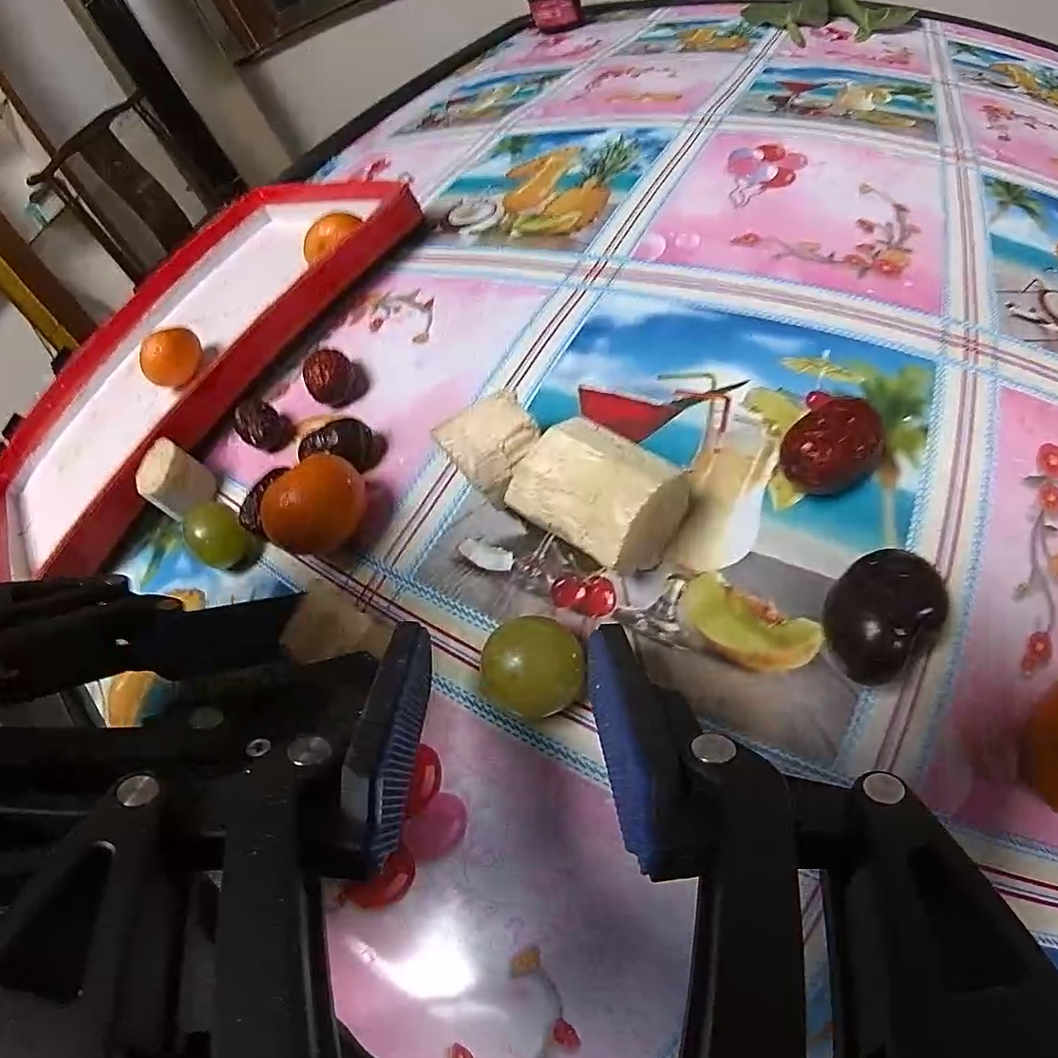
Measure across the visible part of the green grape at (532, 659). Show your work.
Physical size ~ 2.4 cm
Edge pixels: (532, 615), (532, 722)
Size in the image = 722 - 615 = 107 px
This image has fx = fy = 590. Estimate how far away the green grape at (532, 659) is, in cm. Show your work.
Distance from the camera = focal length * physical size / size in the image = 590 * 2.4 / 107 = 13.2 cm
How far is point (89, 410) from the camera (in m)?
0.332
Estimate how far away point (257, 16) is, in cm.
141.0
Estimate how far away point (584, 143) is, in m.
0.294
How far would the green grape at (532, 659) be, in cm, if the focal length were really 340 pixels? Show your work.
Distance from the camera = focal length * physical size / size in the image = 340 * 2.4 / 107 = 7.6 cm
